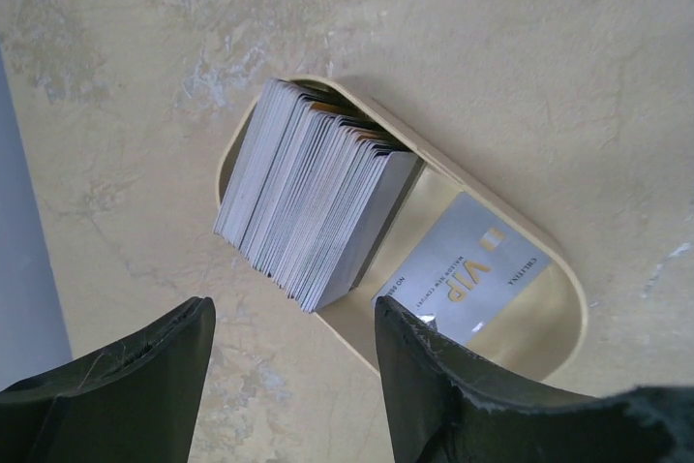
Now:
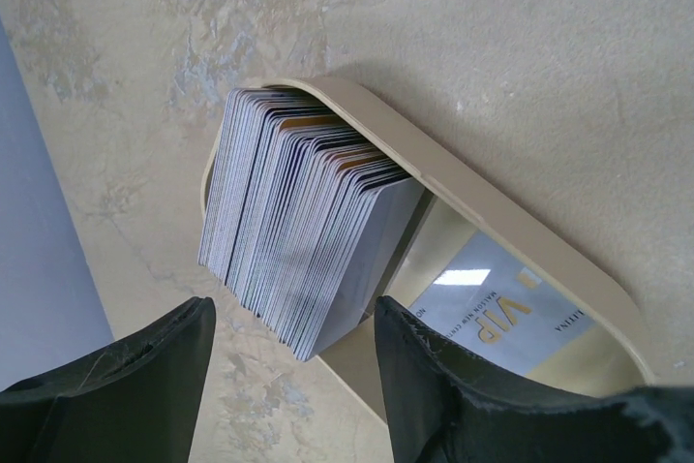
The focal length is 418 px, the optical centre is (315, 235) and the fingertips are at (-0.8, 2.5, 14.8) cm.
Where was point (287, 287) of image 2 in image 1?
[305, 237]
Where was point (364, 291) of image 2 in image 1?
[362, 251]
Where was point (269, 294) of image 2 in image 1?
[285, 249]
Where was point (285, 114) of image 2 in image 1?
[312, 99]
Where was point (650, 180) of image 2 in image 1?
[570, 165]
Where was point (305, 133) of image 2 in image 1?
[328, 113]
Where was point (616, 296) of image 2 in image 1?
[557, 249]
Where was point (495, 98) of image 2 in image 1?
[462, 105]
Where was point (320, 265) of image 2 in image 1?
[338, 214]
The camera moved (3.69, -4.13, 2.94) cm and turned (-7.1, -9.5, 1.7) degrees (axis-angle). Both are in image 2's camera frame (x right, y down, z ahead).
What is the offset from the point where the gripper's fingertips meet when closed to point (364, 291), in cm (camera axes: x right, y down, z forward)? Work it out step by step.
In image 1: (362, 251)
Lens distortion: small
With the camera's turn undone = (362, 251) rotated by (7.1, 9.5, -1.7) degrees = (434, 196)
Shift in y = 196 − 291 = -95 px
Pixels from centre = 196 − 235 = -39 px
Depth = (focal length × move down − pixels from centre × move ahead) ÷ shift = (418 × (-4.13) − (-39) × 2.94) ÷ (-95) = (-1726.34 − (-114.66)) ÷ (-95) = -1611.68 ÷ (-95) = 17.0 cm
Right of the camera = (x − centre x) × depth ÷ focal length = (364 − 315) × 17.0 ÷ 418 = 2.0 cm
Down from the camera = (y − centre y) × depth ÷ focal length = (291 − 235) × 17.0 ÷ 418 = 2.3 cm
Offset = (right, down, depth) − fingertips = (2.0, 2.3, 17.0) − (-0.8, 2.5, 14.8) = (2.8, -0.2, 2.2) cm
If I closed now, would that point be between the fingertips? no
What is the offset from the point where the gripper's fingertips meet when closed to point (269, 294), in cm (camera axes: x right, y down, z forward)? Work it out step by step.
In image 1: (285, 249)
Lens distortion: small
With the camera's turn undone = (285, 249) rotated by (7.1, 9.5, -1.7) degrees = (354, 197)
Shift in y = 197 − 294 = -97 px
Pixels from centre = 197 − 235 = -38 px
Depth = (focal length × move down − pixels from centre × move ahead) ÷ shift = (418 × (-4.13) − (-38) × 2.94) ÷ (-97) = (-1726.34 − (-111.72)) ÷ (-97) = -1614.62 ÷ (-97) = 16.6 cm
Right of the camera = (x − centre x) × depth ÷ focal length = (269 − 315) × 16.6 ÷ 418 = -1.8 cm
Down from the camera = (y − centre y) × depth ÷ focal length = (294 − 235) × 16.6 ÷ 418 = 2.3 cm
Offset = (right, down, depth) − fingertips = (-1.8, 2.3, 16.6) − (-0.8, 2.5, 14.8) = (-1.0, -0.2, 1.8) cm
If I closed now, would that point be between the fingertips? maybe
